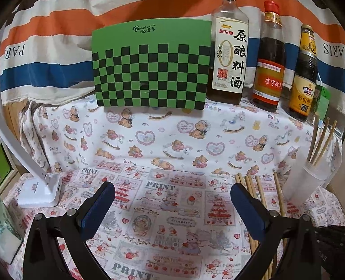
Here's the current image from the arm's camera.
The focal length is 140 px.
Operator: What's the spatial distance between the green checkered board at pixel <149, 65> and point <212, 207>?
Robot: 242 millimeters
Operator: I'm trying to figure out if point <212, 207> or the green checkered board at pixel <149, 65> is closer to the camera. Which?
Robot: the green checkered board at pixel <149, 65>
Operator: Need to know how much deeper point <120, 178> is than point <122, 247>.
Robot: 119 millimeters
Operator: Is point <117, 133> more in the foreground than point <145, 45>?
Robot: no
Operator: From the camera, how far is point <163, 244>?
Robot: 149 millimeters
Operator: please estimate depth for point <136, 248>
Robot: 140 millimeters
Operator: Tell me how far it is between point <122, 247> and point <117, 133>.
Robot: 202 millimeters
